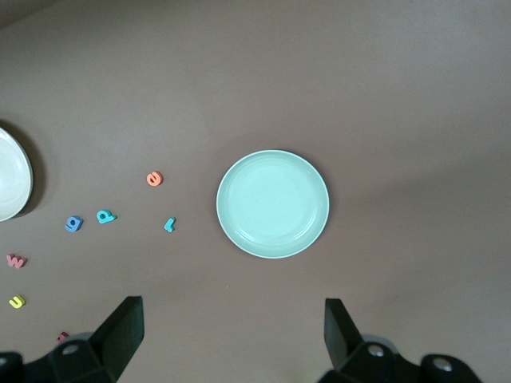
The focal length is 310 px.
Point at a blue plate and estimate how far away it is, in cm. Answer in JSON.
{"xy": [272, 197], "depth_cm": 56.5}
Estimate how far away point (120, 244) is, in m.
0.616
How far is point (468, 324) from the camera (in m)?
0.591
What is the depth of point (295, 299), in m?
0.611
